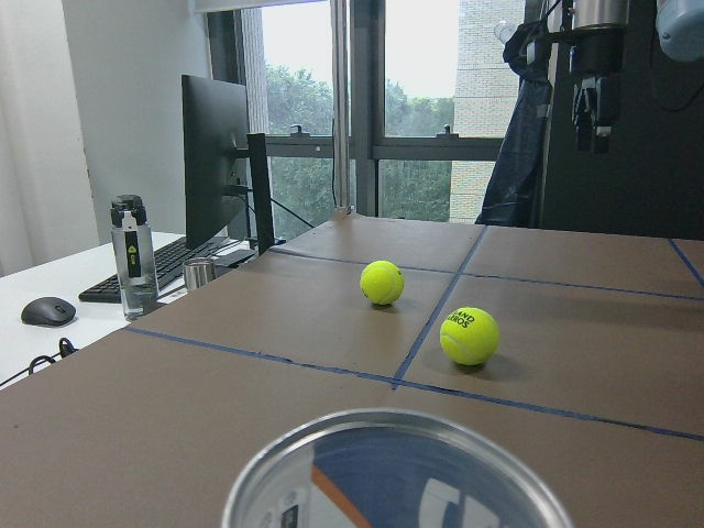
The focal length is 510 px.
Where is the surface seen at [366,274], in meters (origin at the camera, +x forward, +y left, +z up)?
(0.779, -0.022, -0.011)

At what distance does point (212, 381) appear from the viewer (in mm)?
579

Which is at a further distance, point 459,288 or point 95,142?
point 95,142

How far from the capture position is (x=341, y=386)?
56.5cm

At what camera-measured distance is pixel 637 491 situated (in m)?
0.41

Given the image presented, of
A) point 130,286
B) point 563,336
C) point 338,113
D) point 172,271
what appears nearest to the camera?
point 563,336

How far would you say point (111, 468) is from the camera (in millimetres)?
442

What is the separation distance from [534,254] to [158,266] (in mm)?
871

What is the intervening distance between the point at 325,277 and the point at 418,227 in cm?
44.2

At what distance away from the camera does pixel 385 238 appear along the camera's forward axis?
118.2cm

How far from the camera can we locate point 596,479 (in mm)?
421

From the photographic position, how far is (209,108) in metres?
1.01

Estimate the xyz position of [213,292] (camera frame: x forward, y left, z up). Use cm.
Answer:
(85.7, 23.2, -4.2)

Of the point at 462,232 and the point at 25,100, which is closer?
the point at 462,232

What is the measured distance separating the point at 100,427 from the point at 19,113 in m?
2.18

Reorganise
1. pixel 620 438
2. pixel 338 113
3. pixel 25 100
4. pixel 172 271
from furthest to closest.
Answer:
pixel 25 100, pixel 338 113, pixel 172 271, pixel 620 438

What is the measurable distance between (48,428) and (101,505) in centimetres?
14.1

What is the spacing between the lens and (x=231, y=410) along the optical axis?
0.52 metres

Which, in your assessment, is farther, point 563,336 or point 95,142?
point 95,142

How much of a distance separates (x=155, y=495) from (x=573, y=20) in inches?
30.53

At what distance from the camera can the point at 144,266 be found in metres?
0.97

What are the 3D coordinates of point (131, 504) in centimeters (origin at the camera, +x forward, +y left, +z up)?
(40.1, 17.4, -18.7)

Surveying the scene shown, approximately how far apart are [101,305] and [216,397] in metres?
0.64
